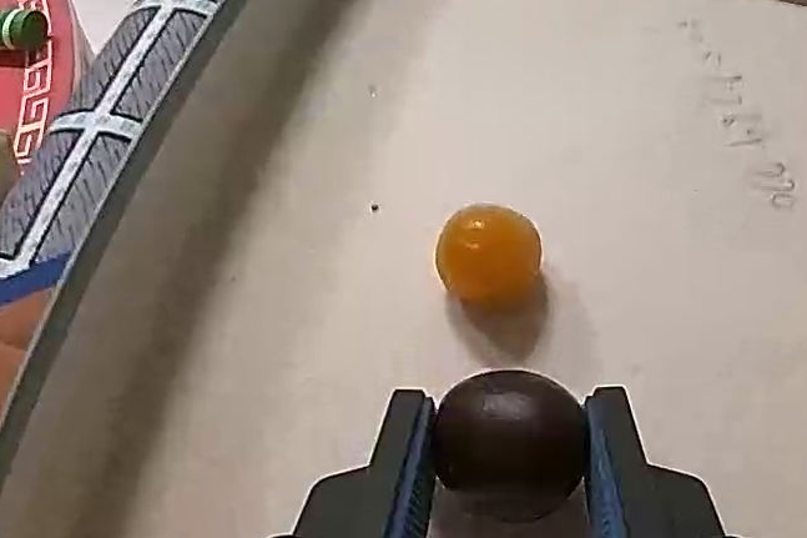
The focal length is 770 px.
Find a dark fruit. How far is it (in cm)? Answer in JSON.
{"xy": [505, 428], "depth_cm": 10.9}
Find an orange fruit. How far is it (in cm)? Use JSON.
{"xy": [485, 254], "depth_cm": 13.6}
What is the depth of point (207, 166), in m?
0.144
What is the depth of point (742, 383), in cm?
13.9
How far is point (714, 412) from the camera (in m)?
0.136
